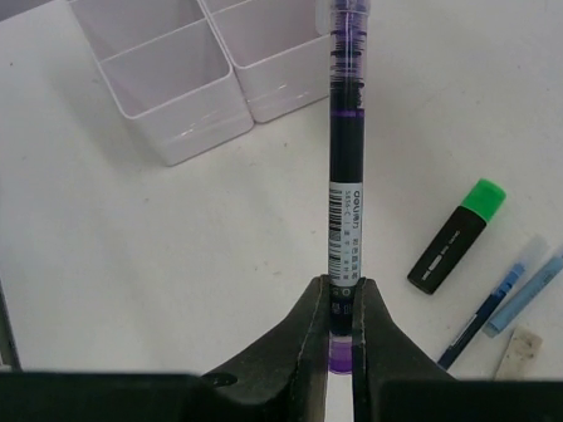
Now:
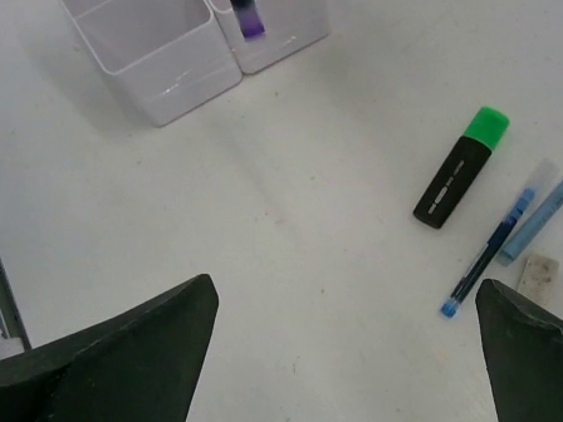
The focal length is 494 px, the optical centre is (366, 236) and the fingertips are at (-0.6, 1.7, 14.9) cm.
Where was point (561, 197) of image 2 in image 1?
[549, 275]
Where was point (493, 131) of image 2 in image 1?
[489, 203]
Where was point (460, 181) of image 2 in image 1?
[455, 250]
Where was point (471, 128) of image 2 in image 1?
[469, 199]
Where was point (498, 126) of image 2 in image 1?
[494, 198]
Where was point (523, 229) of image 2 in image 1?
[511, 302]
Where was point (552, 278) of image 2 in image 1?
[535, 354]
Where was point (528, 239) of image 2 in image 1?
[515, 313]
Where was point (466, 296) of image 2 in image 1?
[451, 364]
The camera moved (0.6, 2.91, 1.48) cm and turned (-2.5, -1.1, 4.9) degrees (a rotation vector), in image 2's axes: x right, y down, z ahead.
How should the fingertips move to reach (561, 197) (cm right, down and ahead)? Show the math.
Same point in image 1: (549, 275)
Lens distortion: small
Corrected for the turn = (549, 275) rotated by (2.5, 1.1, -4.9) degrees = (561, 237)
Parallax in y = 237 - 197 = 40 px
Pixels from centre = 237 - 236 = 1 px
Depth = (focal length * move down - pixels from centre * move ahead) / parallax = (494 * 2.91 - 1 * 1.48) / 40 = (1437.54 - 1.48) / 40 = 1436.06 / 40 = 35.9 cm
Right of the camera = (x - centre x) * depth / focal length = (561 - 366) * 35.9 / 494 = 14.2 cm
Down from the camera = (y - centre y) * depth / focal length = (197 - 236) * 35.9 / 494 = -2.8 cm
Offset = (right, down, depth) - fingertips = (14.2, -2.8, 35.9) - (-0.6, 1.7, 14.9) = (14.8, -4.5, 21.0) cm
Between the fingers? no
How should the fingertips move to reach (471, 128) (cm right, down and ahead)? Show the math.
Same point in image 1: (469, 199)
Lens distortion: small
Corrected for the turn = (469, 199) rotated by (2.5, 1.1, -4.9) degrees = (475, 168)
Parallax in y = 168 - 128 = 40 px
Pixels from centre = 168 - 236 = -68 px
Depth = (focal length * move down - pixels from centre * move ahead) / parallax = (494 * 2.91 - (-68) * 1.48) / 40 = (1437.54 - (-100.64)) / 40 = 1538.18 / 40 = 38.5 cm
Right of the camera = (x - centre x) * depth / focal length = (471 - 366) * 38.5 / 494 = 8.2 cm
Down from the camera = (y - centre y) * depth / focal length = (128 - 236) * 38.5 / 494 = -8.4 cm
Offset = (right, down, depth) - fingertips = (8.2, -8.4, 38.5) - (-0.6, 1.7, 14.9) = (8.8, -10.1, 23.6) cm
Between the fingers? no
